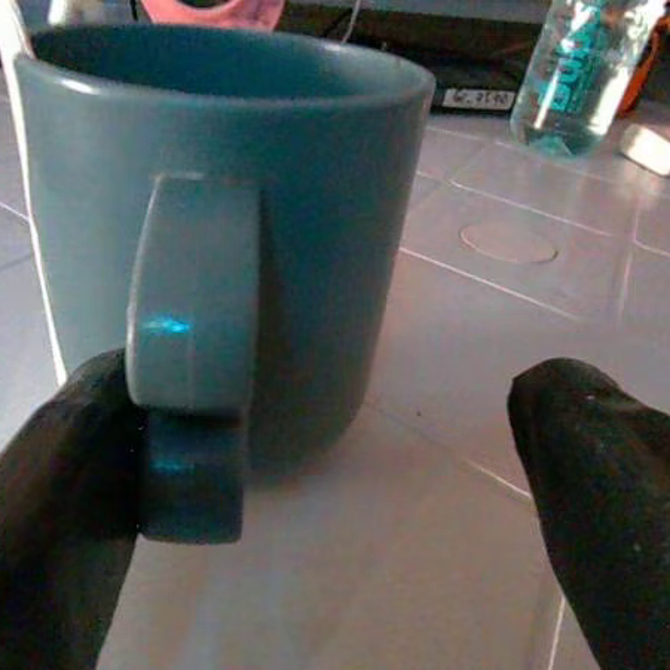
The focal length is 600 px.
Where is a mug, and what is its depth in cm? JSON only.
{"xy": [220, 174], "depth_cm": 9.3}
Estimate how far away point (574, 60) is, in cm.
39.6
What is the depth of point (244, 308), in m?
0.074
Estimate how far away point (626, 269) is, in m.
0.285
